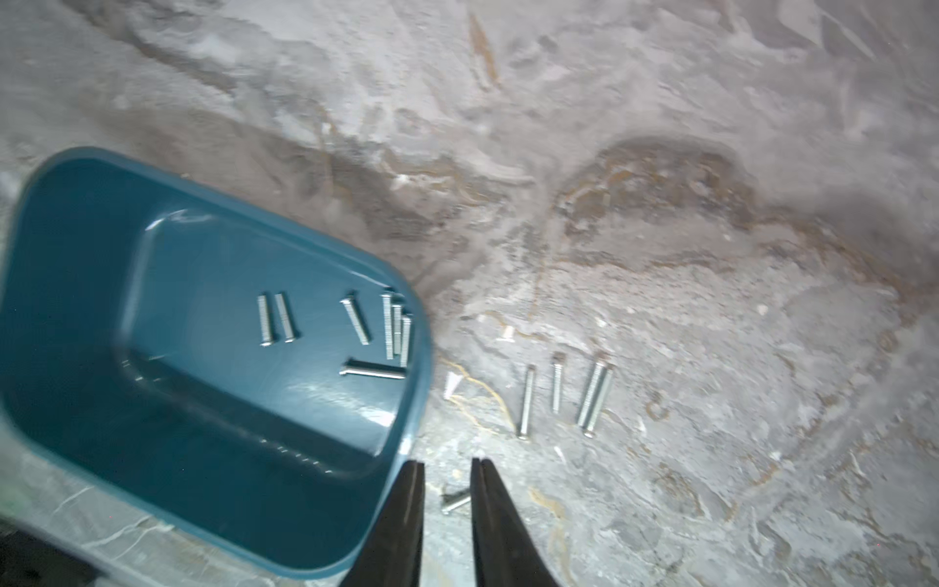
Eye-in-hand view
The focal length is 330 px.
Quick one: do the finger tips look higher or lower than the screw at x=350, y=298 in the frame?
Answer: In the frame, the finger tips appear lower than the screw at x=350, y=298.
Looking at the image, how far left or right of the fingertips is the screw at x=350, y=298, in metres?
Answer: The left-right offset of the screw at x=350, y=298 with respect to the end effector is 0.072 metres left.
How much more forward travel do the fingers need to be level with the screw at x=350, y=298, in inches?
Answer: Counting only the direction the gripper points, the screw at x=350, y=298 is ahead of the jaw tips by 5.3 inches.
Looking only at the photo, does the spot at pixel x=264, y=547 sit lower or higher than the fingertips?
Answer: In the photo, the spot at pixel x=264, y=547 appears lower than the fingertips.
